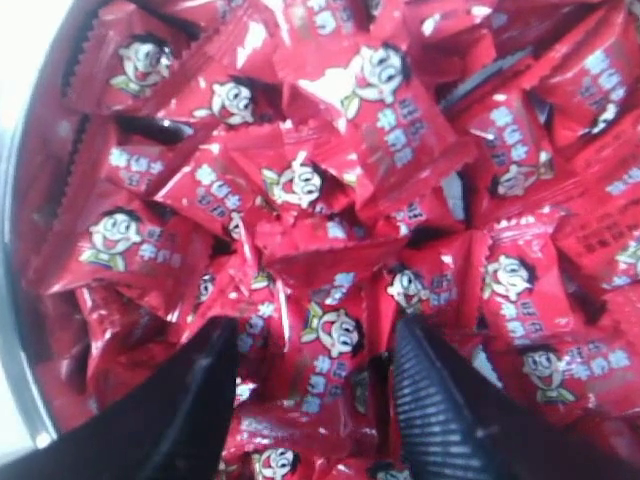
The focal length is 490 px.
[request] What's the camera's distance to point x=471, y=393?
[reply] 8.2 centimetres
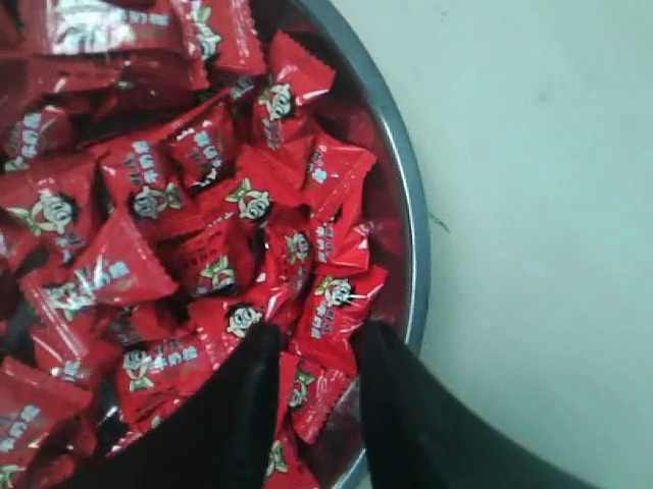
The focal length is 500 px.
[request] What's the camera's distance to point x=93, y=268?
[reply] 14.7 centimetres
